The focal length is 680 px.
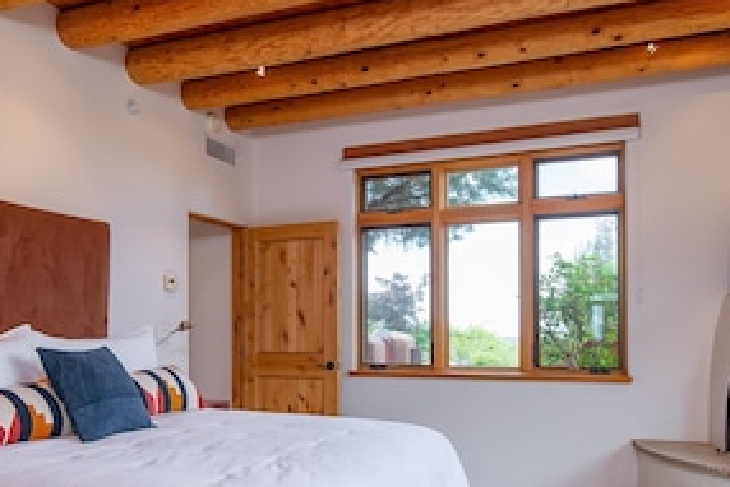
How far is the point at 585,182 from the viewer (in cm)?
513

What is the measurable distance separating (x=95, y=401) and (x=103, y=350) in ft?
1.14

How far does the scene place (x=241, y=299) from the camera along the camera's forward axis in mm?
5680

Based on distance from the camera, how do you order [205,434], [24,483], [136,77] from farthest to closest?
[136,77] → [205,434] → [24,483]

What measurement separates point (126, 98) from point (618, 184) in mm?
3393

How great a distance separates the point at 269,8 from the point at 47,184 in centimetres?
154

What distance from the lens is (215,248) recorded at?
5827mm

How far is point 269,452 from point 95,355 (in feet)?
3.22

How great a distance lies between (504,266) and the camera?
5.20 m

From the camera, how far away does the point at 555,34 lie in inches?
166

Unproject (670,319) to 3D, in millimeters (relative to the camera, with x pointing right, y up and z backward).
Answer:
(1984, -539, -4749)

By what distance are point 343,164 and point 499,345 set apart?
1873 mm

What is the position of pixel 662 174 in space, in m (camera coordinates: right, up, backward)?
(1.94, 0.42, -4.90)

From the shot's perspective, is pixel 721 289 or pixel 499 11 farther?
pixel 721 289

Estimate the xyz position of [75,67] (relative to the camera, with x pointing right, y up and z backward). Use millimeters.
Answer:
(-1736, 1029, -4037)

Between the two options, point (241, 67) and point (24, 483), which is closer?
point (24, 483)

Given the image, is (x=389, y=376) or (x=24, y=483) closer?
(x=24, y=483)

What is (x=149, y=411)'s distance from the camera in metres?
2.93

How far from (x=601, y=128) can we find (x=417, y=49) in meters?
1.45

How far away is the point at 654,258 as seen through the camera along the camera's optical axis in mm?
4835

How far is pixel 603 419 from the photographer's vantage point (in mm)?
4768

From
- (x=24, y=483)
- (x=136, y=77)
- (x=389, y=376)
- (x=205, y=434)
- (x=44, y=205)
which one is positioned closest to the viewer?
(x=24, y=483)

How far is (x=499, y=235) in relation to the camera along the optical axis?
207 inches
